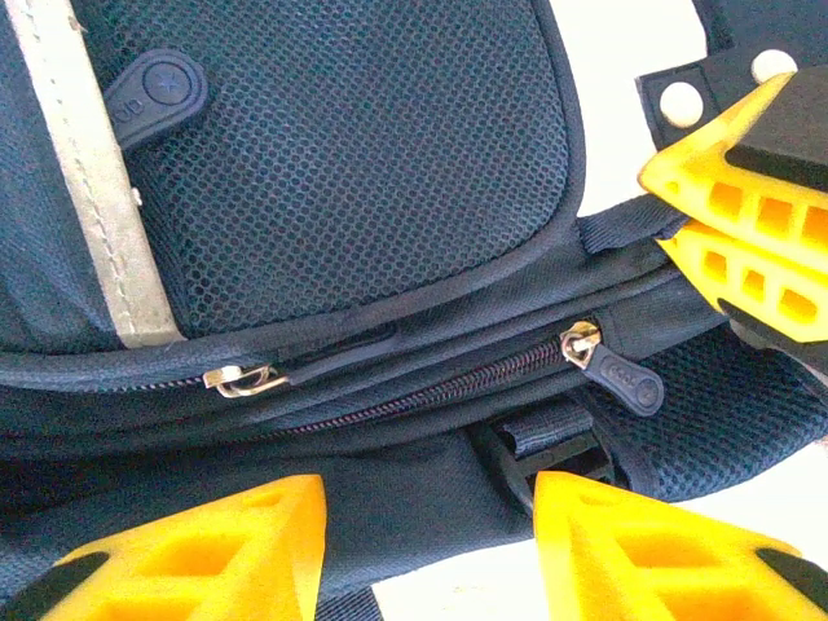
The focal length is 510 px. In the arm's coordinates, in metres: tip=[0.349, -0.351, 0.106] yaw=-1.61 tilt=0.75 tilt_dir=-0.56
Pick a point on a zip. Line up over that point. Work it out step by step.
Zip: at (427, 395)
Going straight down, the gripper lands at: (363, 476)
Offset right in the picture ≈ 0.015 m
Offset up in the picture ≈ 0.021 m
Picture right, in the arm's axes = (cos(yaw), sin(yaw)) = (cos(-1.61), sin(-1.61)) = (-0.039, -0.999)
Picture up, in the arm's axes = (-sin(yaw), cos(yaw)) = (0.999, -0.039)
Move = offset right · picture right + offset up · picture up = 0.015 · (-0.039, -0.999) + 0.021 · (0.999, -0.039) = (0.020, -0.016) m
New position = tip + move = (0.349, -0.351) + (0.020, -0.016) = (0.369, -0.367) m
Length of the move = √(0.020² + (-0.016)²) = 0.026 m
Lined up to begin with (within 0.02 m)? 0.026 ≥ 0.02, so no
